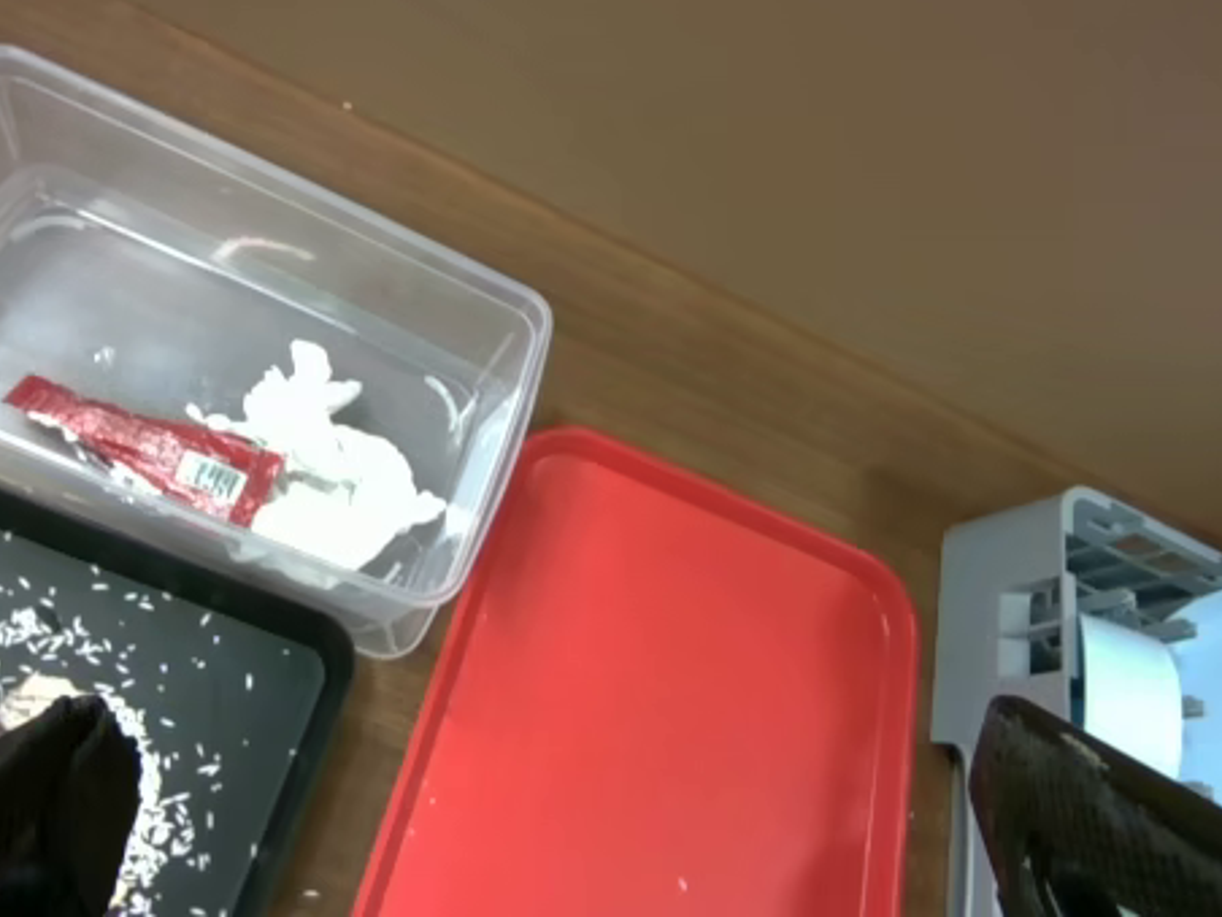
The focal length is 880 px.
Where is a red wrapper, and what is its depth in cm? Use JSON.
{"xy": [204, 466], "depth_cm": 44.3}
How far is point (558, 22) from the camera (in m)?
0.524
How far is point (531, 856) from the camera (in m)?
0.454
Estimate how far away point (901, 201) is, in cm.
56.5
